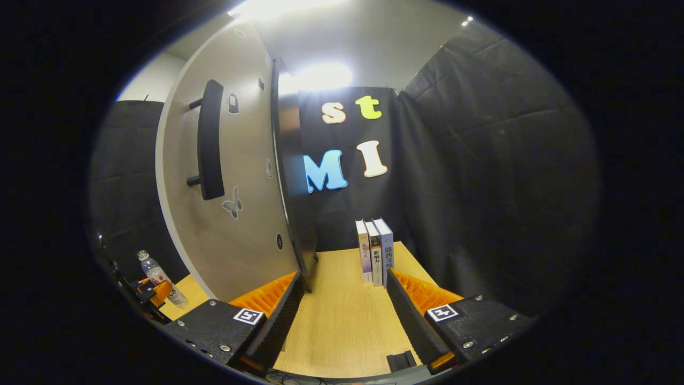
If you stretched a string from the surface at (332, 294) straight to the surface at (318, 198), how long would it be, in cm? roughly 70.0 centimetres
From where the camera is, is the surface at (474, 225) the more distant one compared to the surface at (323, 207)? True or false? false
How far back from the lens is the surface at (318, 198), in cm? roughly 106.7 centimetres
